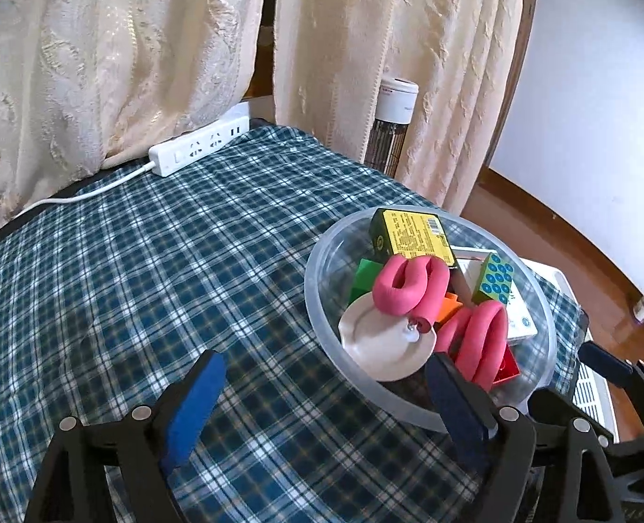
What's the distance from my viewpoint to the checked cloth at 183,261? (Unit: centimeters) Reply in plain English.
=> It's 24.5 cm away.
I'd like the distance from the camera to the spot at 438,490. (Unit: centimeters) Reply in plain English.
=> It's roughly 12.8 cm from the lens.
Is the spot at 495,311 nearer the camera than the spot at 362,182, or is it the reverse? Reply in plain English.
=> The closer one is the spot at 495,311.
